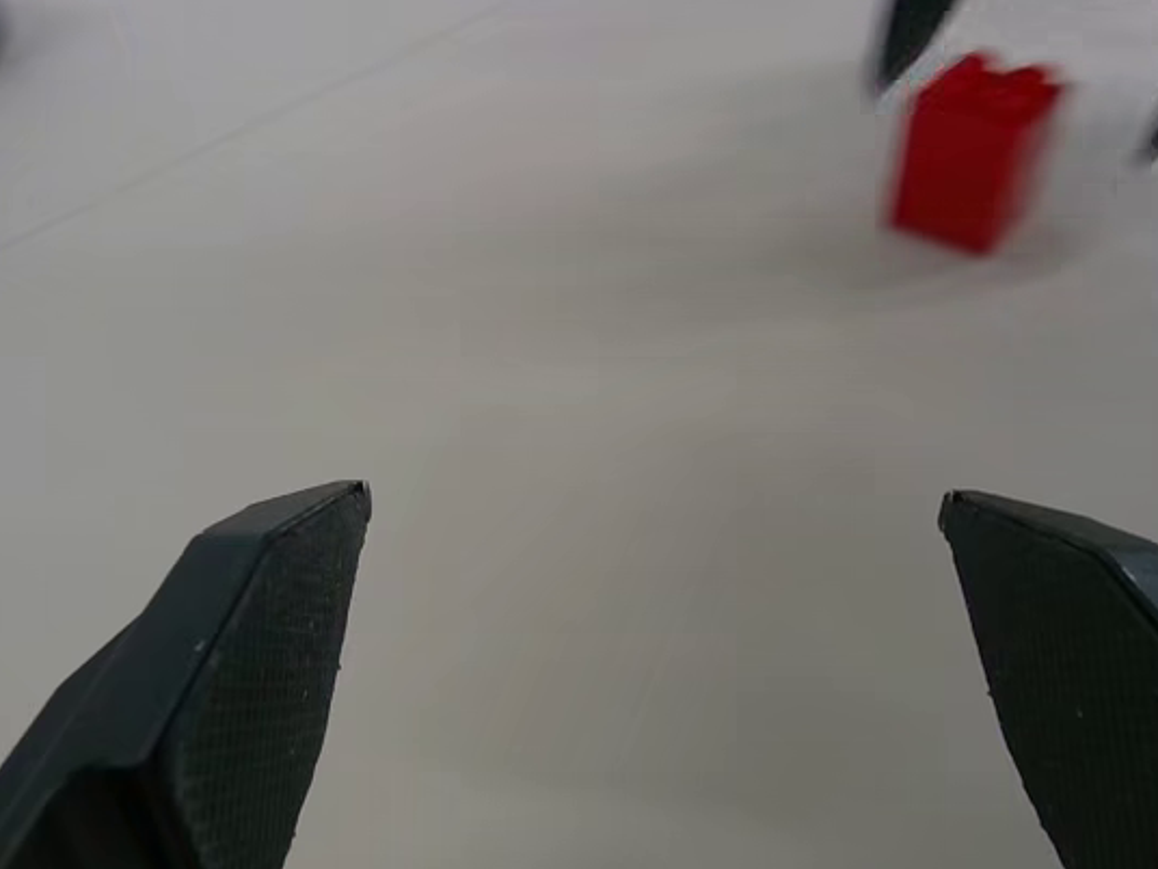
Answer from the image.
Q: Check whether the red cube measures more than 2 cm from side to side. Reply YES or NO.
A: YES
